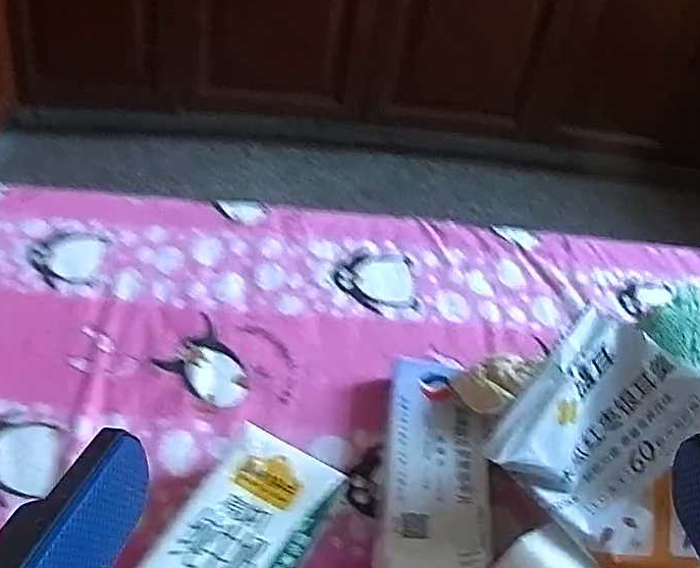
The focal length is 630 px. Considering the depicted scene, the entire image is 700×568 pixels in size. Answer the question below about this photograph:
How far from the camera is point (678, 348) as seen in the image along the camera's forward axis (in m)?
0.26

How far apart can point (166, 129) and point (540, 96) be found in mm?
835

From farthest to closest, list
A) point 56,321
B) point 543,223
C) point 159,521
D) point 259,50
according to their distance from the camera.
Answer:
1. point 543,223
2. point 259,50
3. point 56,321
4. point 159,521

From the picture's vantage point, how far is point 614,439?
22.6 centimetres

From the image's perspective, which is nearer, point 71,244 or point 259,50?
point 71,244

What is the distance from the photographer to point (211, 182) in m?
1.27

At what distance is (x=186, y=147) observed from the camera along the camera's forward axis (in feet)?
4.39

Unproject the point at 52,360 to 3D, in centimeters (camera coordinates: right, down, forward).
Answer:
(-15.9, 4.1, 30.7)

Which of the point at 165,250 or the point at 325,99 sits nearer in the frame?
the point at 165,250

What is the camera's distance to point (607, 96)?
129.9cm

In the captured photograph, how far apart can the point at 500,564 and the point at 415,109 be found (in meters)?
1.22

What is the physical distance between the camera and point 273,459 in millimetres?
248

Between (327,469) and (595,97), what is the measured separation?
1295 mm

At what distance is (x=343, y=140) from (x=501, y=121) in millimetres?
358

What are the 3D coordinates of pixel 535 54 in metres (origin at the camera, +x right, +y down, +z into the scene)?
(0.386, -0.487, 1.227)

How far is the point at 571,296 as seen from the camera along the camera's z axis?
390 millimetres

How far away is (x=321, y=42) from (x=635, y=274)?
37.99 inches

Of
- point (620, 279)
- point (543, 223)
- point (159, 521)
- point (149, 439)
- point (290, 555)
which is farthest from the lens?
point (543, 223)

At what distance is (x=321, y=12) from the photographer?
1160 mm

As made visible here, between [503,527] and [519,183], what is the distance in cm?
124.0

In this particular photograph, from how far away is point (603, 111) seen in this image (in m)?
1.33

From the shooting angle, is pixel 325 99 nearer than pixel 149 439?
No

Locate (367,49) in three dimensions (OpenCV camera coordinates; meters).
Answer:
(0.029, -0.477, 1.220)
